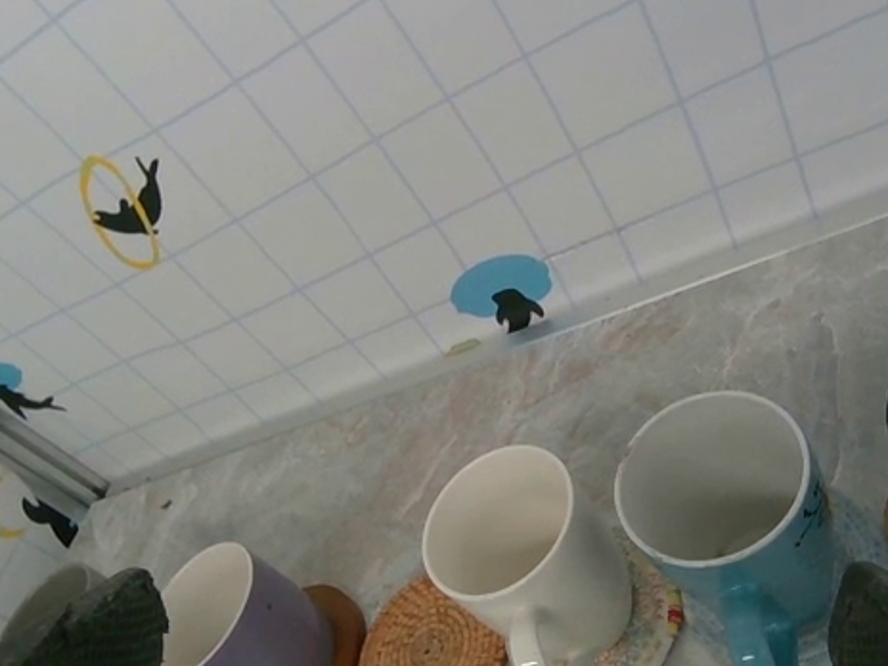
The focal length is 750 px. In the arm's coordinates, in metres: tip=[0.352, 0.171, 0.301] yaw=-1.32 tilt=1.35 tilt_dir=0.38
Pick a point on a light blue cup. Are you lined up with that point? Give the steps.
Light blue cup: pixel (718, 485)
Going straight down, the gripper lands: below the picture
Offset right in the picture ≈ -0.012 m
Offset up in the picture ≈ 0.178 m
Picture right, in the arm's axes = (cos(yaw), sin(yaw)) = (cos(-1.32), sin(-1.32)) = (0.248, -0.969)
Picture up, in the arm's axes = (-sin(yaw), cos(yaw)) = (0.969, 0.248)
Move = offset right · picture right + offset up · picture up = -0.012 · (0.248, -0.969) + 0.178 · (0.969, 0.248) = (0.170, 0.056) m
Goal = tip + move = (0.352, 0.171) + (0.170, 0.056) = (0.522, 0.227) m
Length of the move = √(0.170² + 0.056²) = 0.179 m
Lined up (within 0.02 m)? 0.179 ≥ 0.02, so no
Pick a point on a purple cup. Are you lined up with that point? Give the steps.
Purple cup: pixel (247, 643)
Going straight down, the gripper lands: below the picture
Offset right in the picture ≈ -0.284 m
Offset up in the picture ≈ 0.157 m
Picture right, in the arm's axes = (cos(yaw), sin(yaw)) = (cos(-1.32), sin(-1.32)) = (0.248, -0.969)
Picture up, in the arm's axes = (-sin(yaw), cos(yaw)) = (0.969, 0.248)
Move = offset right · picture right + offset up · picture up = -0.284 · (0.248, -0.969) + 0.157 · (0.969, 0.248) = (0.082, 0.314) m
Goal = tip + move = (0.352, 0.171) + (0.082, 0.314) = (0.434, 0.485) m
Length of the move = √(0.082² + 0.314²) = 0.325 m
Lined up (within 0.02 m)? 0.325 ≥ 0.02, so no
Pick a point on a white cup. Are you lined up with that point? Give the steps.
White cup: pixel (519, 548)
Going straight down, the gripper lands: below the picture
Offset right in the picture ≈ -0.124 m
Offset up in the picture ≈ 0.184 m
Picture right, in the arm's axes = (cos(yaw), sin(yaw)) = (cos(-1.32), sin(-1.32)) = (0.248, -0.969)
Picture up, in the arm's axes = (-sin(yaw), cos(yaw)) = (0.969, 0.248)
Move = offset right · picture right + offset up · picture up = -0.124 · (0.248, -0.969) + 0.184 · (0.969, 0.248) = (0.148, 0.166) m
Goal = tip + move = (0.352, 0.171) + (0.148, 0.166) = (0.500, 0.337) m
Length of the move = √(0.148² + 0.166²) = 0.222 m
Lined up (within 0.02 m)? 0.222 ≥ 0.02, so no
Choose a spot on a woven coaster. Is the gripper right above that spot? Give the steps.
Woven coaster: pixel (429, 663)
Going straight down, the gripper lands: below the picture
Offset right in the picture ≈ -0.214 m
Offset up in the picture ≈ 0.162 m
Picture right, in the arm's axes = (cos(yaw), sin(yaw)) = (cos(-1.32), sin(-1.32)) = (0.248, -0.969)
Picture up, in the arm's axes = (-sin(yaw), cos(yaw)) = (0.969, 0.248)
Move = offset right · picture right + offset up · picture up = -0.214 · (0.248, -0.969) + 0.162 · (0.969, 0.248) = (0.104, 0.248) m
Goal = tip + move = (0.352, 0.171) + (0.104, 0.248) = (0.456, 0.419) m
Length of the move = √(0.104² + 0.248²) = 0.269 m
Lined up (within 0.02 m)? 0.269 ≥ 0.02, so no
